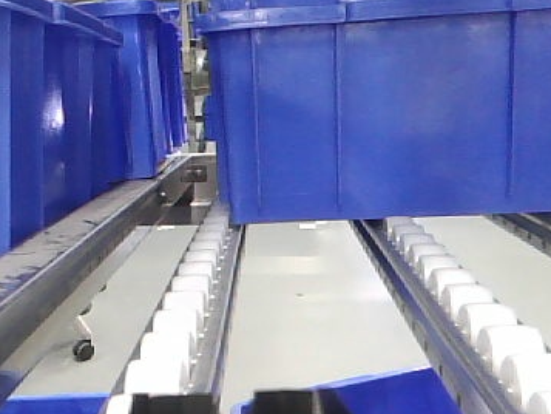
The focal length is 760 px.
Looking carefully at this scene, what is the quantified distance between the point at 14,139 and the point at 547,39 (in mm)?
405

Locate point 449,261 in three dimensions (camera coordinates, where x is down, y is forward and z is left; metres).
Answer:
(0.036, 0.513, -0.114)

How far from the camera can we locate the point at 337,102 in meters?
0.626

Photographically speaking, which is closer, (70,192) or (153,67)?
(70,192)

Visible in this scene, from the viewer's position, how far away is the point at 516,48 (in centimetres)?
61.1

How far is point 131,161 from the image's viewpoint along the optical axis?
0.872 meters

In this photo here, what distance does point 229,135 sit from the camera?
645mm

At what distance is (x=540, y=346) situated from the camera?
348 millimetres

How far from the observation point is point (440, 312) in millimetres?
441

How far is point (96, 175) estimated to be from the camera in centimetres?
74.2

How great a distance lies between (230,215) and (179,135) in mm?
502

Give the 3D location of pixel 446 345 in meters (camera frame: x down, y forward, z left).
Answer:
(0.072, 0.406, -0.089)

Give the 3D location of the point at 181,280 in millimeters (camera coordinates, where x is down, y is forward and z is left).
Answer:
(44, 448, 56)

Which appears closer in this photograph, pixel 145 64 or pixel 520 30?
pixel 520 30

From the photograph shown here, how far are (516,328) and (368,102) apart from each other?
0.293m

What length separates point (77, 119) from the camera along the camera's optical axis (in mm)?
679

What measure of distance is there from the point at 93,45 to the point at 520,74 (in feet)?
1.279

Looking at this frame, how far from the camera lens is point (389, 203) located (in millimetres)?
644

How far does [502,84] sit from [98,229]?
1.095 feet

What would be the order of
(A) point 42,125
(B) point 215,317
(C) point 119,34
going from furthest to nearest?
(C) point 119,34, (A) point 42,125, (B) point 215,317

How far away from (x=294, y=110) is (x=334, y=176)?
6.5cm

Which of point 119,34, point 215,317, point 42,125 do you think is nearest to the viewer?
point 215,317

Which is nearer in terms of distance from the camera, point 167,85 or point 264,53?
point 264,53
